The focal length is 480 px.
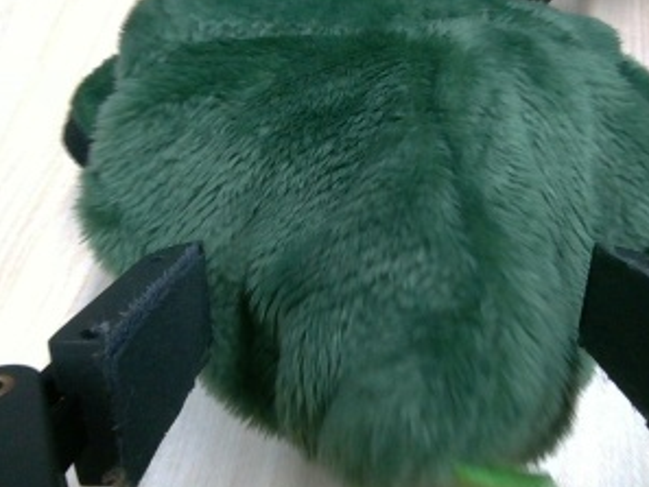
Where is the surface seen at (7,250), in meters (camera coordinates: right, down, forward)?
(-0.107, 0.002, 0.167)

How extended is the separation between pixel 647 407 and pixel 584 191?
0.048 meters

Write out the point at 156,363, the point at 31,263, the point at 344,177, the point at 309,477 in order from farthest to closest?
1. the point at 31,263
2. the point at 309,477
3. the point at 344,177
4. the point at 156,363

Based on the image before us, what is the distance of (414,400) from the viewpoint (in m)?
0.083

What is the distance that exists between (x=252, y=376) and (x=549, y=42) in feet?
0.336

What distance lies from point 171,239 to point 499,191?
0.065m

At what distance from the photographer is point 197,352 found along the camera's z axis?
8.8cm

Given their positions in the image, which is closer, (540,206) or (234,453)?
(540,206)

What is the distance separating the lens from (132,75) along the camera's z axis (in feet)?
0.319

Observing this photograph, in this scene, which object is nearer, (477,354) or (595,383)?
(477,354)

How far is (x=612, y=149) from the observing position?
0.107 m

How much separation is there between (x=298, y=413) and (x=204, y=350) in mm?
22

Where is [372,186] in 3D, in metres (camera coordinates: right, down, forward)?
(0.010, -0.011, 0.095)

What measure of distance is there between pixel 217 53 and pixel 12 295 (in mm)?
110

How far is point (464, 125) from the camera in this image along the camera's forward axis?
98 mm

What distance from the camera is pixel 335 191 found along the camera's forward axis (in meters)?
0.097

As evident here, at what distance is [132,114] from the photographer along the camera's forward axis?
95 mm

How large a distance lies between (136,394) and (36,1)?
0.716 ft

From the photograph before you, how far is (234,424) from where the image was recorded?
14.0 centimetres

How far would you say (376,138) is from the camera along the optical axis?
9.8 cm

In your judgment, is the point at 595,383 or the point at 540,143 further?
the point at 595,383

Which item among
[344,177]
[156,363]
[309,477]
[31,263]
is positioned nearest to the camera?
[156,363]

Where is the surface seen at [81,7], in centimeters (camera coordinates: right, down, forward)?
(-10.6, -10.3, 21.2)
